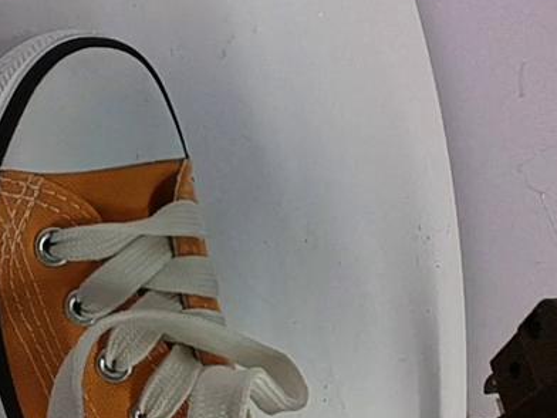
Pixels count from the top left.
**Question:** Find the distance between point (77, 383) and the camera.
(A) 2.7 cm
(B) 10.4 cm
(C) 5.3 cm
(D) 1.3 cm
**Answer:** B

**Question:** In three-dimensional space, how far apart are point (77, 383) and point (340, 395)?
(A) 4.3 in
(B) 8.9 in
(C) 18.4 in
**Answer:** B

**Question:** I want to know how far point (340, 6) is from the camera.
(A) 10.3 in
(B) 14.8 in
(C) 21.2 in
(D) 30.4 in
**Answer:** B

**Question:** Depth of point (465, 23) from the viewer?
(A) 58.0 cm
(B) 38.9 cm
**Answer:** A

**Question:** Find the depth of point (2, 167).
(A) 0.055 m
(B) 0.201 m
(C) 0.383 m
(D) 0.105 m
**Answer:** D

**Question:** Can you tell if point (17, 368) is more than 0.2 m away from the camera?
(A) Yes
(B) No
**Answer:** B

